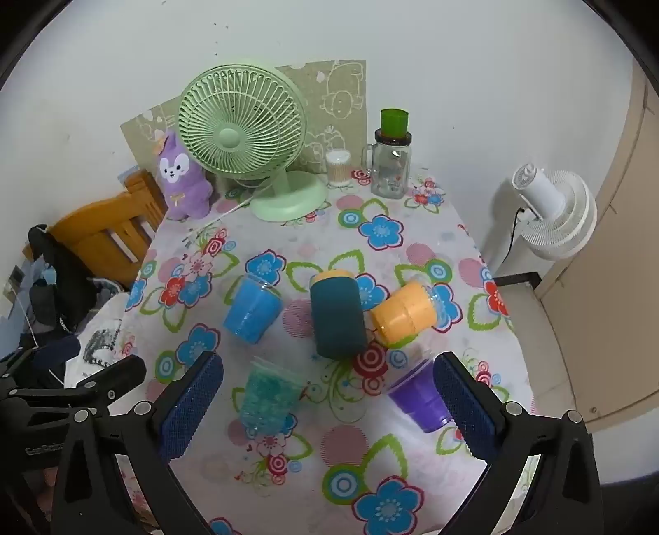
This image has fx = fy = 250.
measured depth of the spot at (217, 105)	0.26 m
distance camera to the spot at (235, 239)	0.48 m
the spot at (177, 194) distance to camera	0.48 m
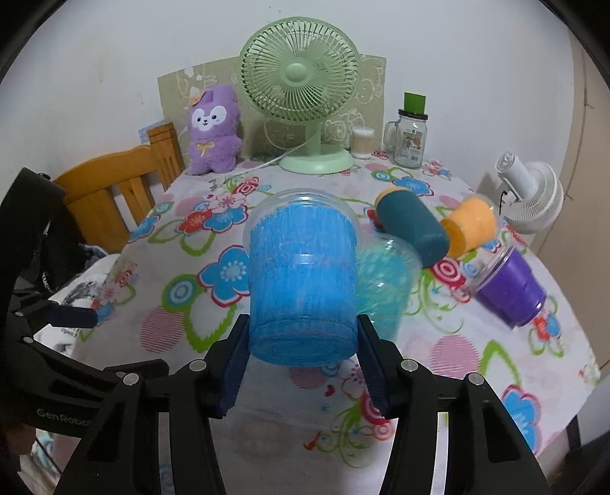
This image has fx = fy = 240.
measured depth of the spot at (232, 210)	0.37 m
distance camera to the spot at (192, 208)	0.39 m
the spot at (349, 166) distance to camera	0.48 m
